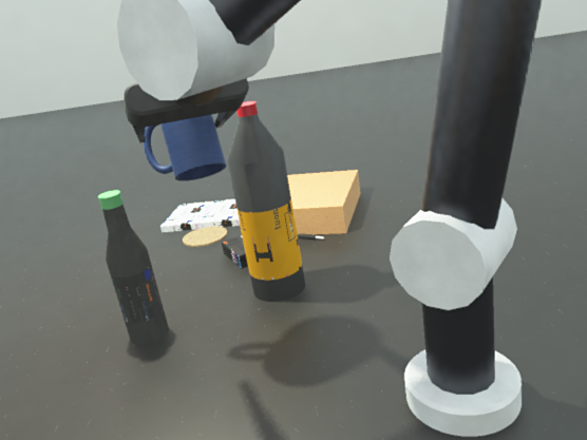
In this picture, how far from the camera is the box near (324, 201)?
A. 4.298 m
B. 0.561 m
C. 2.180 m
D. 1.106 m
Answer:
D.
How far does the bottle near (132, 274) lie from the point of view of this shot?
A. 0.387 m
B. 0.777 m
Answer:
B.
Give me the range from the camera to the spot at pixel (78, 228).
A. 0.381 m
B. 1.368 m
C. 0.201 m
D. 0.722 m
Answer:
B.
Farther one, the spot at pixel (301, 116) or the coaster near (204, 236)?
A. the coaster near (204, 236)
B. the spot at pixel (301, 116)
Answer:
B.
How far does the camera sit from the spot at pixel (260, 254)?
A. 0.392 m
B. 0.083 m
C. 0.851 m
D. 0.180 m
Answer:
C.
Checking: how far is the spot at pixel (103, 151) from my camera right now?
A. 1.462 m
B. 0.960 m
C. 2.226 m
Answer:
C.
